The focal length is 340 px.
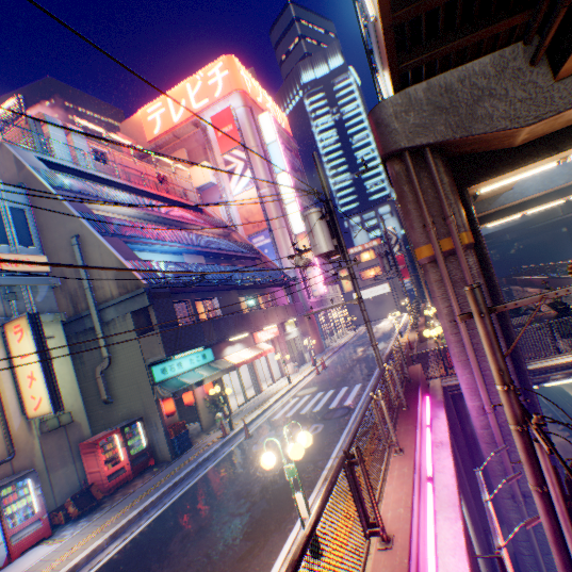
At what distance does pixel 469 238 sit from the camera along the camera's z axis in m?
9.29

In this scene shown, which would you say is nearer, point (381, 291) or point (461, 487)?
point (461, 487)

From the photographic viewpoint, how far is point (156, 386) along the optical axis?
582 inches

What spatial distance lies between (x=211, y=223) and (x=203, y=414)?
17309 millimetres

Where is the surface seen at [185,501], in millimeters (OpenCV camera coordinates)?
(-3070, 6674, 10463)

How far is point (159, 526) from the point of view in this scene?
9.39 m

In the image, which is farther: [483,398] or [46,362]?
[46,362]

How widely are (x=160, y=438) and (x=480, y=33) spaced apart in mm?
17177

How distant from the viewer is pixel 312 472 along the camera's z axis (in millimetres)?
9640

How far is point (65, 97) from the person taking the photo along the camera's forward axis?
2516 inches

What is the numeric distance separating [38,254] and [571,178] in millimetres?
27129

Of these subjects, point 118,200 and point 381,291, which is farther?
point 381,291

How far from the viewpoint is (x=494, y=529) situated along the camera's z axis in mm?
5616

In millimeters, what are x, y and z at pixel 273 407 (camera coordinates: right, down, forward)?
(-666, 6784, 18751)

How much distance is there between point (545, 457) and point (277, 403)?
16.5m

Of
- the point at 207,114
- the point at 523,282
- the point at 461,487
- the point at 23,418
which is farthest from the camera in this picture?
the point at 207,114

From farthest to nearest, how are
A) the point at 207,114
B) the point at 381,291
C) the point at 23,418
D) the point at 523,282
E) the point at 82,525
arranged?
the point at 381,291 → the point at 207,114 → the point at 523,282 → the point at 23,418 → the point at 82,525

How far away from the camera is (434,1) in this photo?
6.68 meters

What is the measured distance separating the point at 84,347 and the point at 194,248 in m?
8.81

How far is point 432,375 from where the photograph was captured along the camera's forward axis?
13.2 m

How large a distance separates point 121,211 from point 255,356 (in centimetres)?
1215

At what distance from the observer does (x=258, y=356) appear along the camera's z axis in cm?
2171

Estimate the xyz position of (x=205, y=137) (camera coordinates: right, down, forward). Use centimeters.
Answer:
(-825, -1521, 3632)
